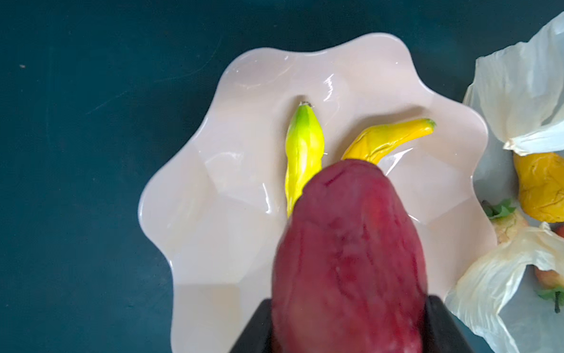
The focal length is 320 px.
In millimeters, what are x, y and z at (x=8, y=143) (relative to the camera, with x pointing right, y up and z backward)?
(-178, 23, -254)

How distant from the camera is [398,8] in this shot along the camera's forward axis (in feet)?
0.83

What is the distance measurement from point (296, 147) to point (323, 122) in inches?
1.39

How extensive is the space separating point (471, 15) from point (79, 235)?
1.197ft

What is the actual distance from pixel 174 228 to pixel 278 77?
4.39 inches

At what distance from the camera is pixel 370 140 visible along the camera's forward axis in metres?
0.24

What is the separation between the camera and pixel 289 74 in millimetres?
216

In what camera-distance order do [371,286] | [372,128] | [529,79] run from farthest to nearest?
[372,128] → [529,79] → [371,286]

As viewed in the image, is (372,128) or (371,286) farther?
(372,128)

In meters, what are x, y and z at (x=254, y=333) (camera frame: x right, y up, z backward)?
(-0.006, -0.035, -0.085)

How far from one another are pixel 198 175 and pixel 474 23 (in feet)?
0.89

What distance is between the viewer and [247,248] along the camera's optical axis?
0.26 meters

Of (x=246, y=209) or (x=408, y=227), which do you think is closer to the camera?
(x=408, y=227)

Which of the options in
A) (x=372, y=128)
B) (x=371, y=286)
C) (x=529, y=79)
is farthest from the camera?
(x=372, y=128)

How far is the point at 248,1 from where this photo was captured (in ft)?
0.80

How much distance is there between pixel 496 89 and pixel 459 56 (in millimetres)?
95

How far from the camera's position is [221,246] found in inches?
9.77

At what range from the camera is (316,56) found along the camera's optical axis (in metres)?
0.21

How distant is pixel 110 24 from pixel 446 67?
0.890ft

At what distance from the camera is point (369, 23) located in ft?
0.83

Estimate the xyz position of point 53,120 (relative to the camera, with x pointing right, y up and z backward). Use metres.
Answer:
(-0.153, 0.038, -0.253)

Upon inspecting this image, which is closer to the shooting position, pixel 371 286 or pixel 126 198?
pixel 371 286

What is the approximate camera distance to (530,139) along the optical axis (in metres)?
0.16
